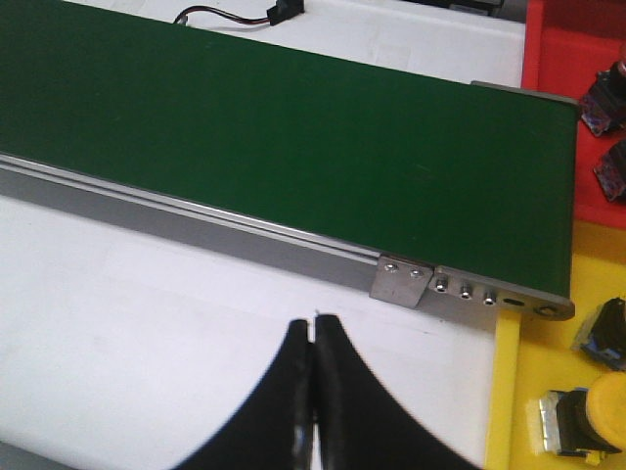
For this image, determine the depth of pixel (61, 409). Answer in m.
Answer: Close to 0.315 m.
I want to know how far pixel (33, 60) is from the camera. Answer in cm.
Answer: 36.8 cm or so.
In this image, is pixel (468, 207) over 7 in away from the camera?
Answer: yes
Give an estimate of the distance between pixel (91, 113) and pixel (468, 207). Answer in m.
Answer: Looks like 0.266 m.
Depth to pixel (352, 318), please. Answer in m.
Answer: Close to 0.344 m.
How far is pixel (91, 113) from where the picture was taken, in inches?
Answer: It's 13.5 in away.
